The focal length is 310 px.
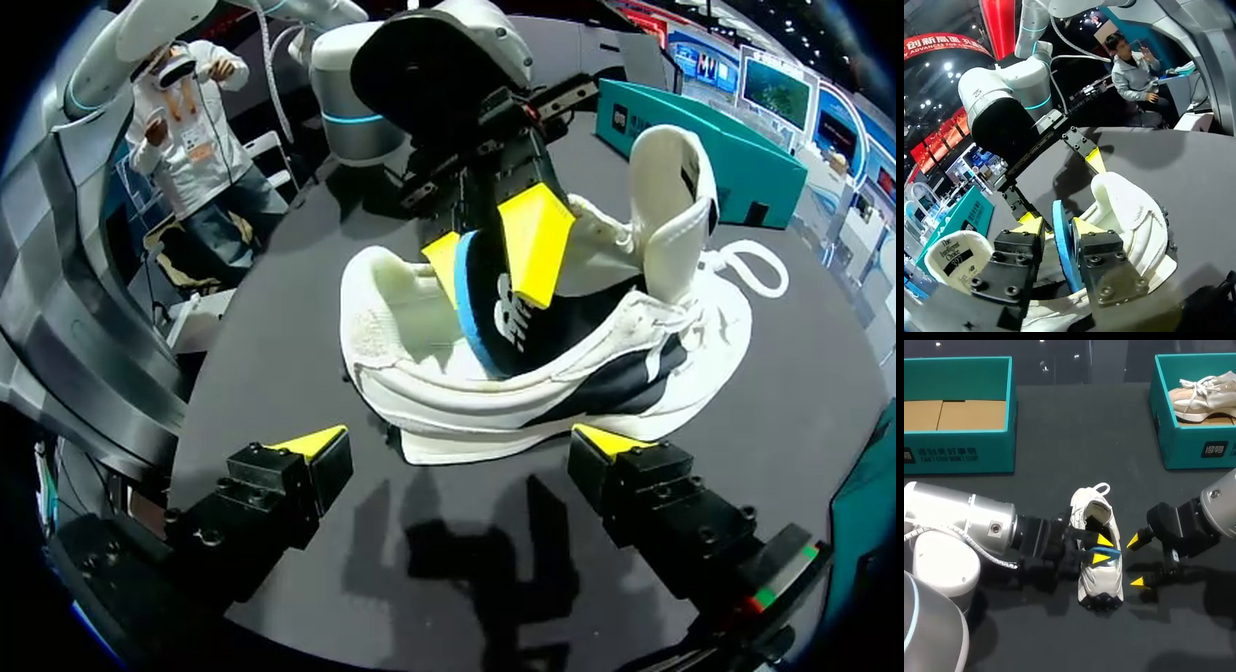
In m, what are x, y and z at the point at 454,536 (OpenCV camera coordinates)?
(0.003, 0.119, 0.154)

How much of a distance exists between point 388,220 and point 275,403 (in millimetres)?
257

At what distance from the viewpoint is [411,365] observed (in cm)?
11.7

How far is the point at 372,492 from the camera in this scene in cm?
17.6

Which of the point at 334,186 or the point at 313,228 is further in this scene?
the point at 334,186

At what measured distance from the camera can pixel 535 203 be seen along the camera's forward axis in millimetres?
101

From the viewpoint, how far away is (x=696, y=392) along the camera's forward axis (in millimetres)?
141

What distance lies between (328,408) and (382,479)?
0.231 ft

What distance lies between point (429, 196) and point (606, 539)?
9.03 inches

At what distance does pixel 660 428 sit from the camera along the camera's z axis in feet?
0.505

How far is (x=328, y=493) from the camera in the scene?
0.087 metres

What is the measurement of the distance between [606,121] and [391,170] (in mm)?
444

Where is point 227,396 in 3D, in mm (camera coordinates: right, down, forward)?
(-209, 59, 232)

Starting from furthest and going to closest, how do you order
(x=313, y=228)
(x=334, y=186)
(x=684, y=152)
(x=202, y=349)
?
(x=202, y=349)
(x=334, y=186)
(x=313, y=228)
(x=684, y=152)

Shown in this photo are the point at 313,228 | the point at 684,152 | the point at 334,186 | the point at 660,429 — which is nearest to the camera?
the point at 684,152

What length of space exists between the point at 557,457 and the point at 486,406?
90 millimetres

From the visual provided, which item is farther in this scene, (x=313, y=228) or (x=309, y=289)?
(x=313, y=228)

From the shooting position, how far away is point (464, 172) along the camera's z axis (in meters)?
0.145

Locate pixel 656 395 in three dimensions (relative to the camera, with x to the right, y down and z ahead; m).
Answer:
(0.115, 0.034, 0.141)

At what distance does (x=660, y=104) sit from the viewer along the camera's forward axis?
0.896ft

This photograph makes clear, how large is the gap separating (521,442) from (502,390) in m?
0.070

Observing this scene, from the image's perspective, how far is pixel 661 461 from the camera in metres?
0.064

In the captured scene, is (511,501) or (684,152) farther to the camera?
(511,501)
